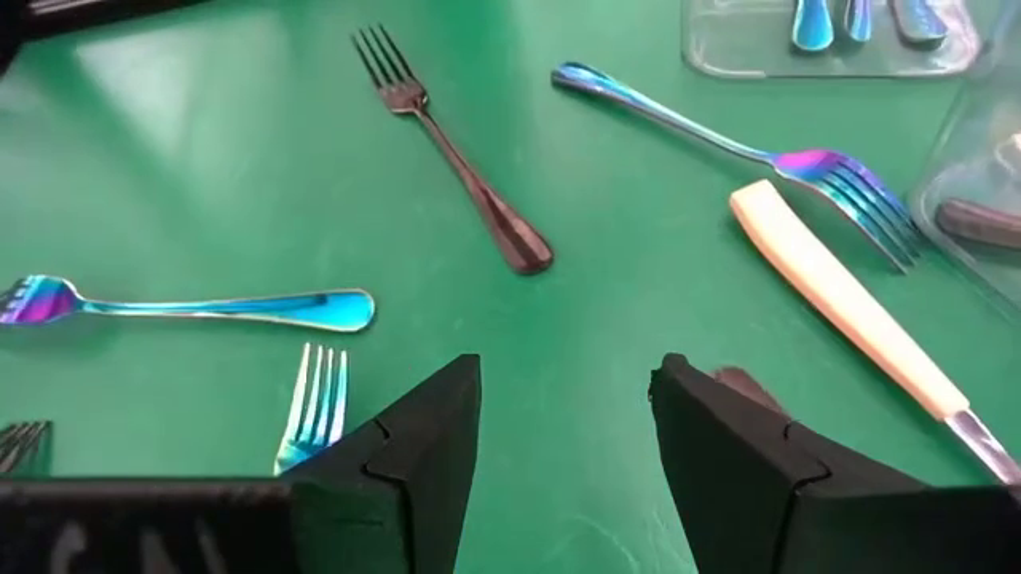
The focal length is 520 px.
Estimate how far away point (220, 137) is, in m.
0.313
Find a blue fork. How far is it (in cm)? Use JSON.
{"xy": [313, 431], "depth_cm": 19.5}
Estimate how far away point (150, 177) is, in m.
0.301
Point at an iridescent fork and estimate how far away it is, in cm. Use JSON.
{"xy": [823, 169], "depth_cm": 21.7}
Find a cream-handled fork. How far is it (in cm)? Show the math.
Pixel: (792, 247)
Opposite edges: (862, 349), (894, 320)
Apparent size = √((894 - 862)² + (349 - 320)²) = 43 px
Real size ≈ 1.6 cm
Distance from the camera = focal length · real size / apparent size = 520 · 1.6 / 43 = 19.3 cm
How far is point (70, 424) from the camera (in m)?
0.217
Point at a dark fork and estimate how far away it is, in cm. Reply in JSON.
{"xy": [527, 252], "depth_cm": 23.2}
